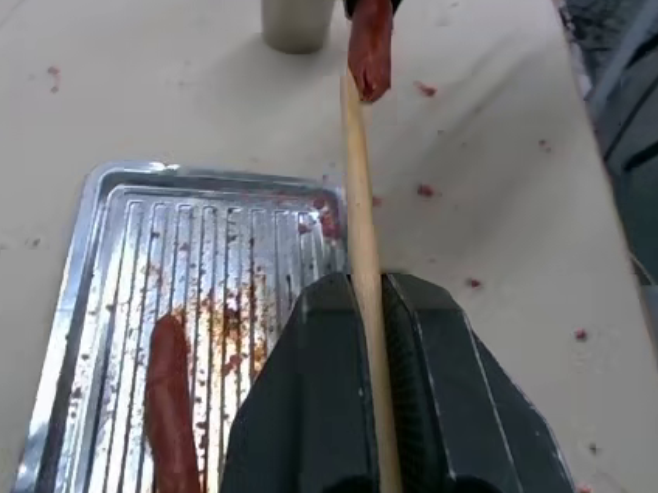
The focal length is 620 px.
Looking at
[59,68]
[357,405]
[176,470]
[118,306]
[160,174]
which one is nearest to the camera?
[357,405]

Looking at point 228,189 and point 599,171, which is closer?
point 228,189

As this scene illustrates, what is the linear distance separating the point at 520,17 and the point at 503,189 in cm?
21.2

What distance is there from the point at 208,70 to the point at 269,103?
0.162ft

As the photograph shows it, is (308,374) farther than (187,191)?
No

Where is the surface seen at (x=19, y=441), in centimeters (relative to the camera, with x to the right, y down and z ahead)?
(-11.7, 7.4, 22.7)

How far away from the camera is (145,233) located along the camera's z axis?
0.292m

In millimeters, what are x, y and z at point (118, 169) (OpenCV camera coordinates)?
(-108, -39, 311)

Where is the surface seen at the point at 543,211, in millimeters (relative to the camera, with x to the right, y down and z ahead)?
(121, -20, 349)

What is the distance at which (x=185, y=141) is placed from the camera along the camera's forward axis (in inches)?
13.61

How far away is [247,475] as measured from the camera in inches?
2.38

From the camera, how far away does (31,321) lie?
0.848ft

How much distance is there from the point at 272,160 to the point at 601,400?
206 mm

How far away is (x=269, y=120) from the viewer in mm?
370

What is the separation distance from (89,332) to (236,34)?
253 mm

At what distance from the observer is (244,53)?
0.412m

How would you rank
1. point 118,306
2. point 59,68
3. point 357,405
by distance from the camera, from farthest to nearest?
1. point 59,68
2. point 118,306
3. point 357,405

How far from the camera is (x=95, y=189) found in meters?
0.302

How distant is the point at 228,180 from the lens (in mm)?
318

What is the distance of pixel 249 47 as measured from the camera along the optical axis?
1.371 ft

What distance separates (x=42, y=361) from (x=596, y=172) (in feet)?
1.067

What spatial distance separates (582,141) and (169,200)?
0.866ft

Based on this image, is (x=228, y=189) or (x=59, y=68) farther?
(x=59, y=68)
